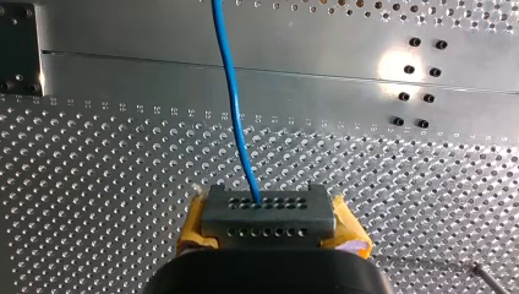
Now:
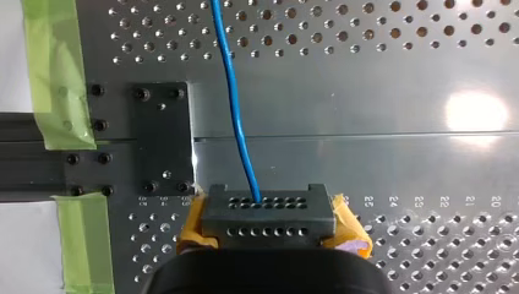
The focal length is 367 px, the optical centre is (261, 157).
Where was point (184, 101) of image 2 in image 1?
[32, 19]
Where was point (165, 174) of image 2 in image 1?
[18, 77]
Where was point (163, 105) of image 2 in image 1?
[15, 21]
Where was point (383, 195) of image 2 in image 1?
[185, 108]
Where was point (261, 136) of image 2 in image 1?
[95, 55]
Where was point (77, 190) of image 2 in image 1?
out of view
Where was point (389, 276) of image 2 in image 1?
[189, 166]
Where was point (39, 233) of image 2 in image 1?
out of view
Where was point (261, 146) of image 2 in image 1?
[95, 62]
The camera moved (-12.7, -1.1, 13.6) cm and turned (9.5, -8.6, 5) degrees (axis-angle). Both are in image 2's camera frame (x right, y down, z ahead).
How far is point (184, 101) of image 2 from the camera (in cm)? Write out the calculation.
In image 1: (32, 19)
Lens distortion: small
Without the rotation = (32, 19) rotated by (-9.5, 8.6, -5) degrees = (103, 108)
Parallax in x = 103 - 184 = -81 px
Pixels from centre = 103 - 261 = -158 px
Depth = (focal length * move right - pixels from centre * move ahead) / parallax = (367 * (-12.7) - (-158) * 13.6) / (-81) = (-4660.9 - (-2148.8)) / (-81) = -2512.1 / (-81) = 31.0 cm
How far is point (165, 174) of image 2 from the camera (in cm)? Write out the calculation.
In image 1: (18, 77)
Lens distortion: small
Without the rotation = (18, 77) rotated by (-9.5, 8.6, -5) degrees = (91, 160)
Parallax in x = 91 - 165 = -74 px
Pixels from centre = 91 - 261 = -170 px
Depth = (focal length * move right - pixels from centre * move ahead) / parallax = (367 * (-12.7) - (-170) * 13.6) / (-74) = (-4660.9 - (-2312)) / (-74) = -2348.9 / (-74) = 31.7 cm
